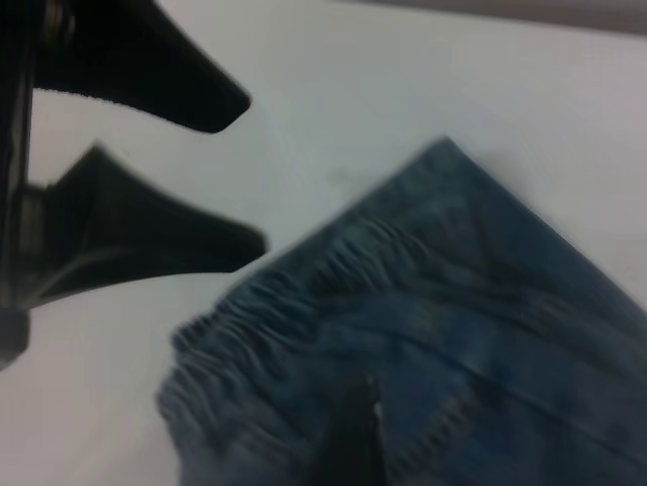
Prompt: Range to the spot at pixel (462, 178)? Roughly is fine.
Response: Estimated at 35 cm.

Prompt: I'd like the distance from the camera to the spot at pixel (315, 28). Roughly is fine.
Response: About 50 cm from the camera.

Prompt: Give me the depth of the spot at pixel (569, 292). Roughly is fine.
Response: About 28 cm.

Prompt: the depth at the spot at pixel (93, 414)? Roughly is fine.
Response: Somewhere near 45 cm.

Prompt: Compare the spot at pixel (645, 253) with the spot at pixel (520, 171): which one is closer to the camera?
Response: It's the spot at pixel (645, 253).

